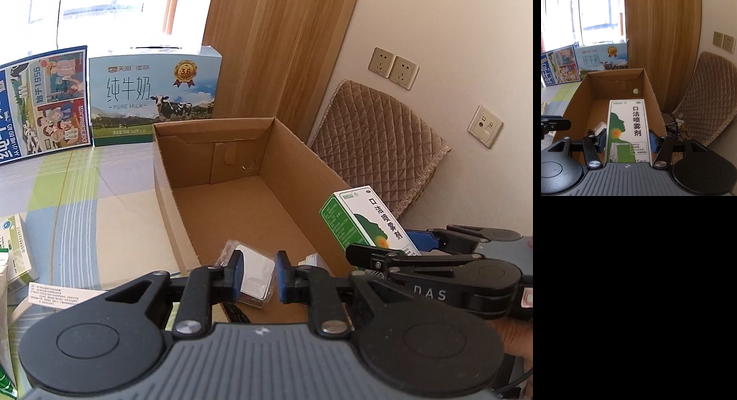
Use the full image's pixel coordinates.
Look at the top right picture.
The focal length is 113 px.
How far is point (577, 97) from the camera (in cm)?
30.6
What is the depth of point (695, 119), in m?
0.62
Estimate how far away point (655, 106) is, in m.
0.26
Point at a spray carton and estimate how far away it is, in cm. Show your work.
Location: (629, 130)
Edge pixels: (606, 130), (648, 131)
Size in pixels = sqrt((648 - 606)^2 + (131 - 130)^2) = 42 px
True size ≈ 4.9 cm
Distance = focal length * true size / size in pixels = 113 * 4.9 / 42 = 13.2 cm
